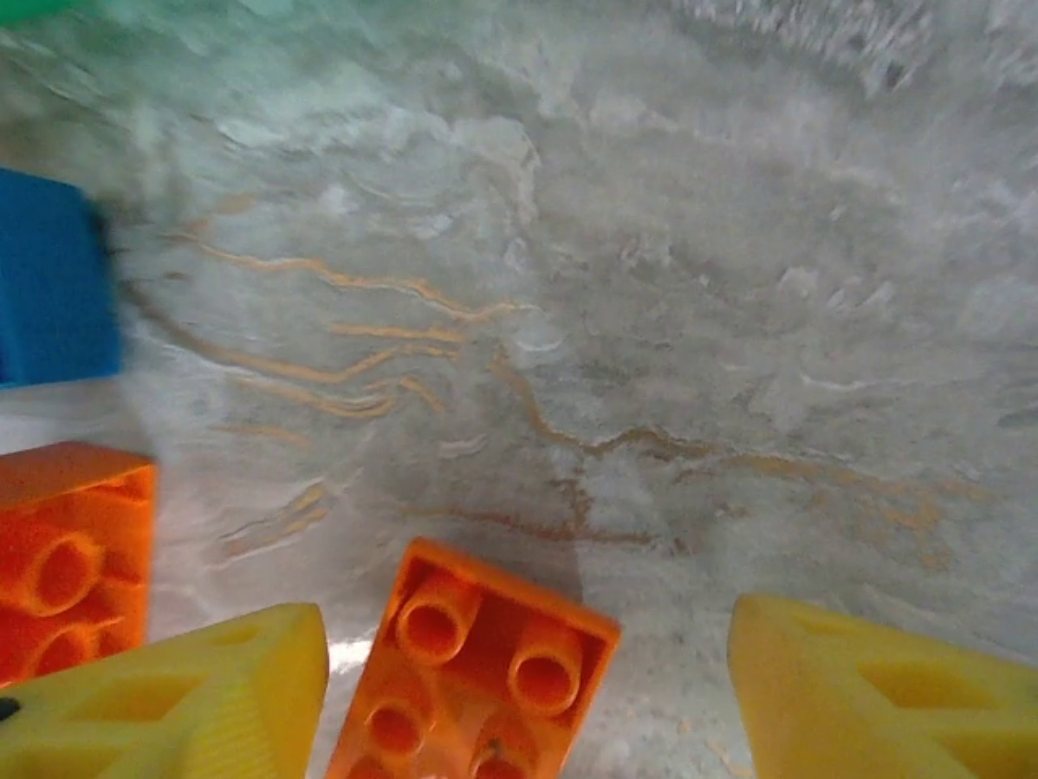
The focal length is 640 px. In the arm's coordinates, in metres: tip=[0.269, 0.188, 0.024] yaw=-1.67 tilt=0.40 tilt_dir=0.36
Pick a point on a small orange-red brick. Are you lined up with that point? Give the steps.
Small orange-red brick: at (479, 666)
Spot straight below the gripper: (529, 627)
Error right in the image ≈ -0.007 m
Error up in the image ≈ -0.007 m
Image right, in the arm's axes = (cos(yaw), sin(yaw)) = (cos(-1.67), sin(-1.67)) = (-0.099, -0.995)
Image up, in the arm's axes = (-sin(yaw), cos(yaw)) = (0.995, -0.099)
Move = error right * image right + error up * image up = -0.007 * (-0.099, -0.995) + (-0.007) * (0.995, -0.099) = (-0.006, 0.008) m
Target = tip + move = (0.269, 0.188) + (-0.006, 0.008) = (0.263, 0.196) m
Length of the move = sqrt((-0.006)^2 + 0.008^2) = 0.010 m
Lined up (within 0.02 m)? 0.010 < 0.02, so yes
